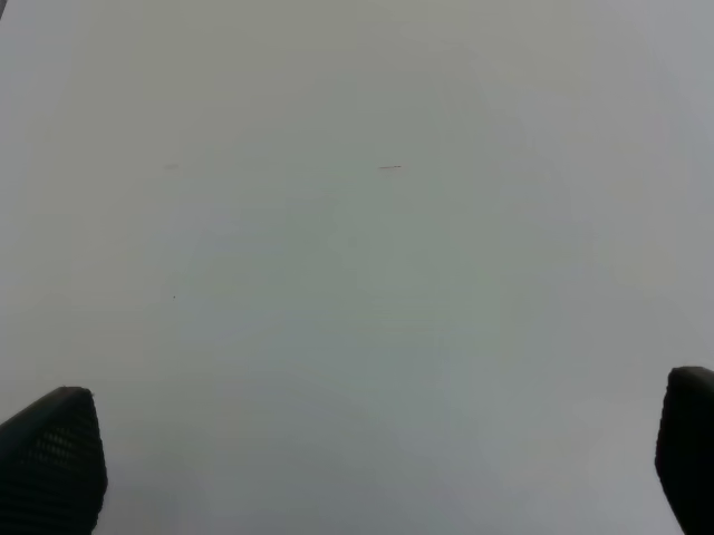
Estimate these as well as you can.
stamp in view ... False.
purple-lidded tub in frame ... False.
